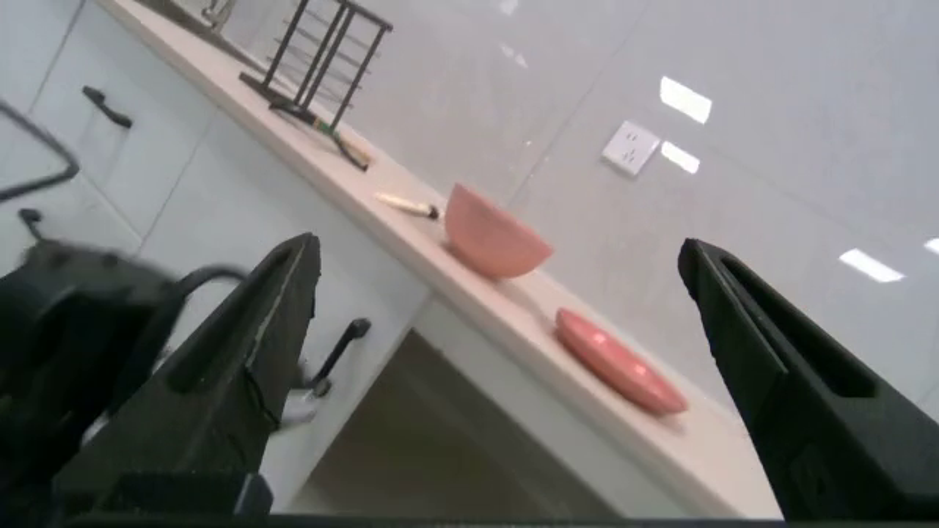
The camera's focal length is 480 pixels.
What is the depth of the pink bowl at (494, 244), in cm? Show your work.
True span ≈ 11.9 cm
Endpoints: (446, 212), (531, 269)
Apparent span = √((531 − 446)² + (269 − 212)²) = 102 px
Distance from the camera = focal length × true span ÷ apparent span = 480 × 11.9 ÷ 102 = 56.0 cm
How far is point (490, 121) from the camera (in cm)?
109.6
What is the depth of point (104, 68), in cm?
71.9
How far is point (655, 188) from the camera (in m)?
0.95
